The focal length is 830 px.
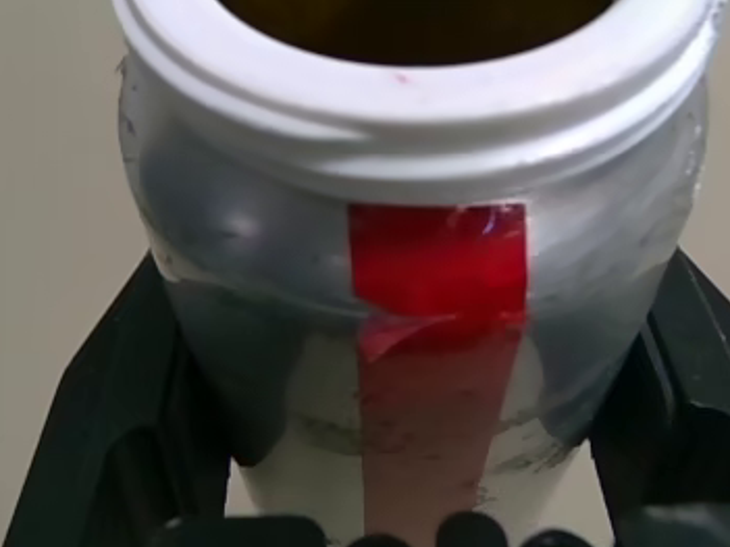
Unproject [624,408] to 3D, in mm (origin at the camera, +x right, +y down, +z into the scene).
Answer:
(28, 14, 90)

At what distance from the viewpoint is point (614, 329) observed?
0.07 metres

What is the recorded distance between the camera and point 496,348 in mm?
67

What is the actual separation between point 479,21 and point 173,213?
0.145ft

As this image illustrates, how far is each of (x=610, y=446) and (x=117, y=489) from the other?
53mm

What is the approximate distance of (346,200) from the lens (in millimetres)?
60

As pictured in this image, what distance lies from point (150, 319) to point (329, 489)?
27mm

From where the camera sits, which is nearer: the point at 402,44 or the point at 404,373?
the point at 404,373

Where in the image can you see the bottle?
(433, 229)

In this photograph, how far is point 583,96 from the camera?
0.06 m

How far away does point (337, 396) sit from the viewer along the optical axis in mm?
74

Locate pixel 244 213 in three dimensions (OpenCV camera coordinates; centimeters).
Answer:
(-0.9, -0.5, 6.2)

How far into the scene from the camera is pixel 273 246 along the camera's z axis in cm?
6.3

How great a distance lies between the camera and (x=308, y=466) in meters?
0.09

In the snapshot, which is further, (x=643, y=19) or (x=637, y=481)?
(x=637, y=481)

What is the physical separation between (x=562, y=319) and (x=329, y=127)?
2.6 cm

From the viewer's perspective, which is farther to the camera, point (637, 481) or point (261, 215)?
point (637, 481)

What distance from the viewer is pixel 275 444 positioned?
0.286 ft
